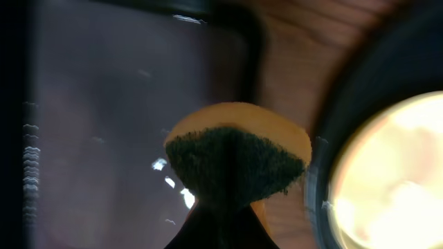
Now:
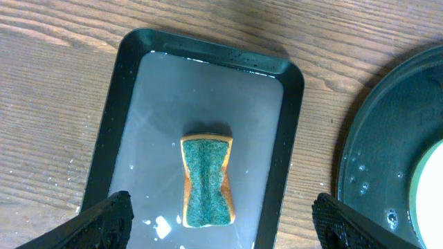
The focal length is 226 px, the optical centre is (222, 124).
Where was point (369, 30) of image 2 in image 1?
out of view
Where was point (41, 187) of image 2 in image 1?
out of view
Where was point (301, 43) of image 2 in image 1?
out of view
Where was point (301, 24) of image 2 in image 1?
out of view
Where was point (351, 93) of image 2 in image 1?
[344, 46]
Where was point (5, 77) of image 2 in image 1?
out of view
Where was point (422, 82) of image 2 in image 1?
out of view
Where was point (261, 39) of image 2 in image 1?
out of view
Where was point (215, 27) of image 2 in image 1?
out of view
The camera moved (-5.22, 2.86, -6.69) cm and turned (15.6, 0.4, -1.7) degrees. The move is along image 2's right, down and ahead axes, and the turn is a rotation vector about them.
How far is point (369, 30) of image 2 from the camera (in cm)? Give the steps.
Same point in image 1: out of view, so can't triangulate
Depth by eye ≈ 27.6 cm
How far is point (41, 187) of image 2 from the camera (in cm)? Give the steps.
Same point in image 1: out of view, so can't triangulate
Depth by eye ≈ 24.3 cm
